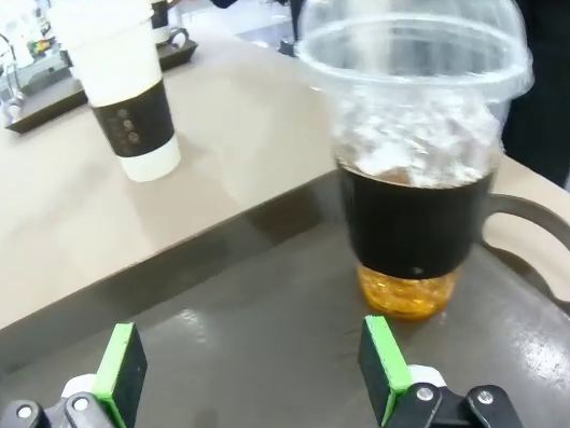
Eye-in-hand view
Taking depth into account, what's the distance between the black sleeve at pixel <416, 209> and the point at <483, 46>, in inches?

approx 2.6 in

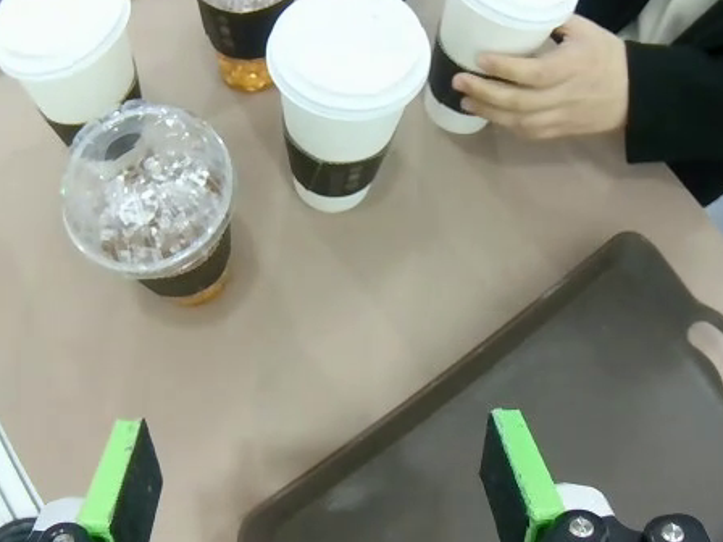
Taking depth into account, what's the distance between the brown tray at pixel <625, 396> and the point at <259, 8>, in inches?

approx 15.5 in

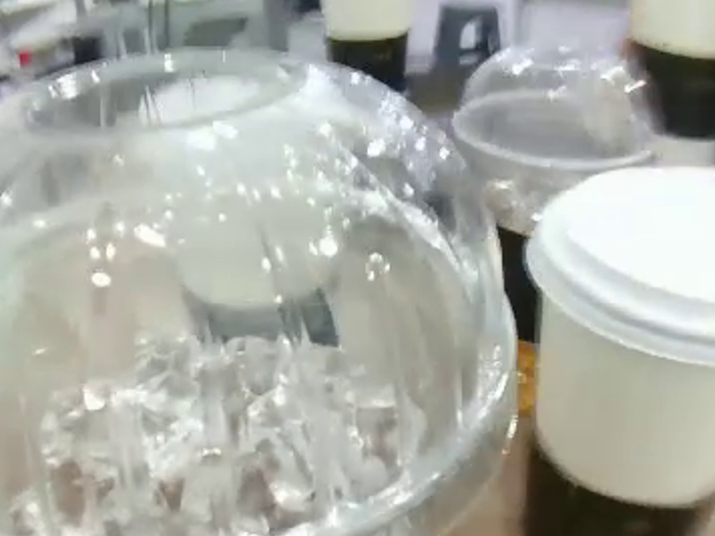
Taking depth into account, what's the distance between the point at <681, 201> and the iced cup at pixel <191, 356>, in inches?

approx 6.7 in

